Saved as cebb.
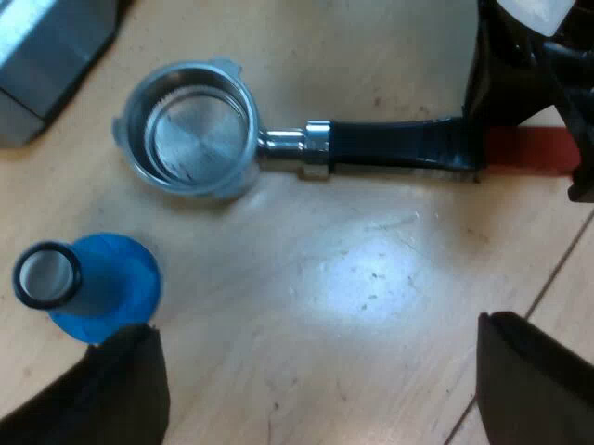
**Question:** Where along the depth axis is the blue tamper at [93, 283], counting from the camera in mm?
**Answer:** 209 millimeters

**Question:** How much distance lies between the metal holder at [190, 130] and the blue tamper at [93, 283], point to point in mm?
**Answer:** 87 millimeters

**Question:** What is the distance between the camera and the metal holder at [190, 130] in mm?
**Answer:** 259 millimeters

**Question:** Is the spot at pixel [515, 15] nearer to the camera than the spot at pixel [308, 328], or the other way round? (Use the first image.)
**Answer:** The spot at pixel [515, 15]

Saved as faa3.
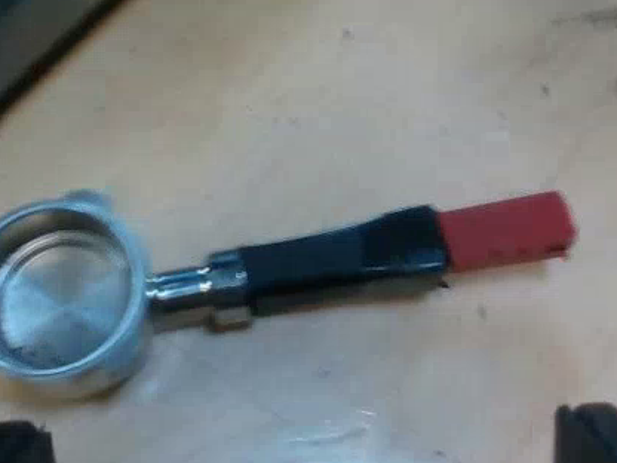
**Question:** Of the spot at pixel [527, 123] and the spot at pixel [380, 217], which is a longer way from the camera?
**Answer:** The spot at pixel [527, 123]

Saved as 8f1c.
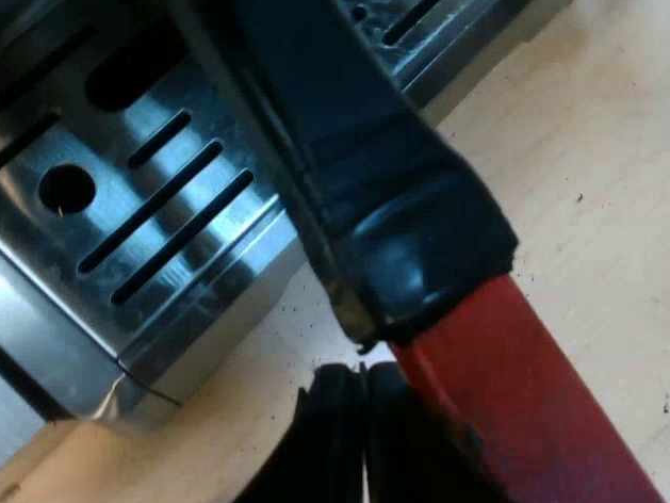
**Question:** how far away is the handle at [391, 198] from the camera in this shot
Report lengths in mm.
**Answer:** 100 millimeters

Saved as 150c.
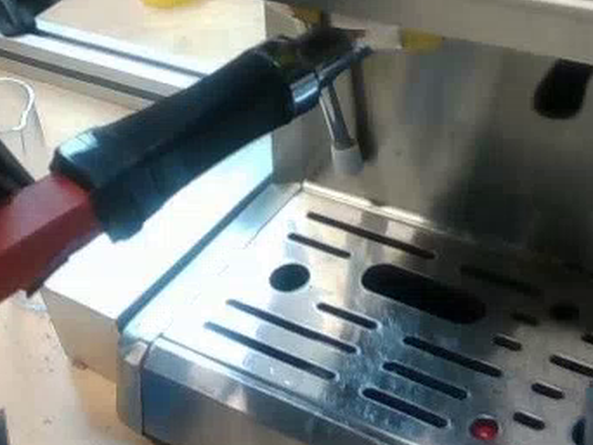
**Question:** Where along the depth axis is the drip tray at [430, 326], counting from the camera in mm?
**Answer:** 424 millimeters

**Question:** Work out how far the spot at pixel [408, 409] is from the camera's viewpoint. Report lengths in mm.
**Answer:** 392 millimeters

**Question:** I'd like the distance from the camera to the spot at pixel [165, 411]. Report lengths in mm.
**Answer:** 436 millimeters

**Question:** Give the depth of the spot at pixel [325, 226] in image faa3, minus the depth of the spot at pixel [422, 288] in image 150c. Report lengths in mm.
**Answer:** -104 millimeters

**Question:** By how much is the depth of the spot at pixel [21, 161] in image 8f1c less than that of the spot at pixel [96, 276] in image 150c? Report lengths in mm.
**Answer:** 255 millimeters

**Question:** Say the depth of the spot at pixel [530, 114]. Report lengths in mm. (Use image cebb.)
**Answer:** 247 millimeters

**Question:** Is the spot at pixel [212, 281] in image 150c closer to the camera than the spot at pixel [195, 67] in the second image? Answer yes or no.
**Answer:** No

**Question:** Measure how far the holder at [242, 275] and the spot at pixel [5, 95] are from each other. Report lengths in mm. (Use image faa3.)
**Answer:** 124 millimeters

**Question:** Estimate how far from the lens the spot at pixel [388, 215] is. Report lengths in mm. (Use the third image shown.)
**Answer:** 99 millimeters

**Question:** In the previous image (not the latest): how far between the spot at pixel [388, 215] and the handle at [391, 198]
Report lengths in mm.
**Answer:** 3 millimeters

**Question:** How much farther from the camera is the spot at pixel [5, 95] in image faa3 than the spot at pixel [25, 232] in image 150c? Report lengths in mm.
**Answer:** 62 millimeters

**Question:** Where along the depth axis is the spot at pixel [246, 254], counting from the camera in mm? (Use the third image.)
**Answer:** 233 millimeters

